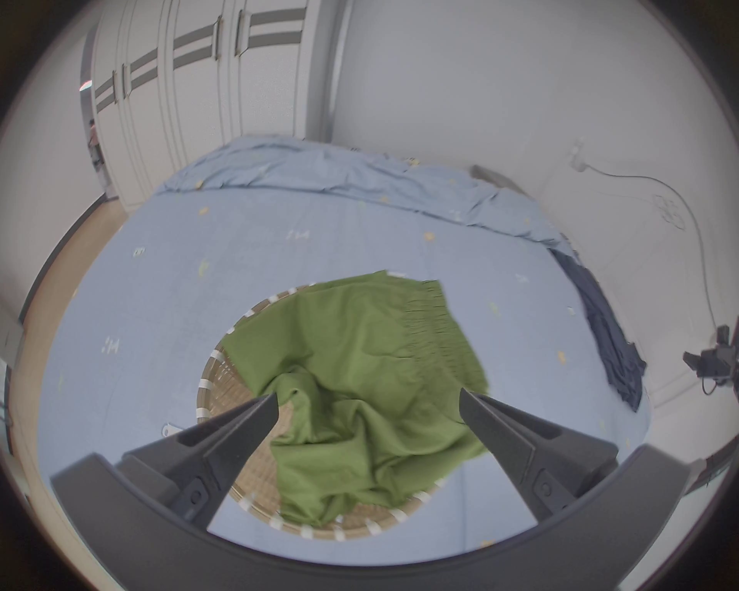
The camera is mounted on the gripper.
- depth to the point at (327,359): 213 mm.
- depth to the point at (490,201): 646 mm.
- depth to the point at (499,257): 523 mm.
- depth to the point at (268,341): 180 mm.
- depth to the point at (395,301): 217 mm.
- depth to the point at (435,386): 180 mm.
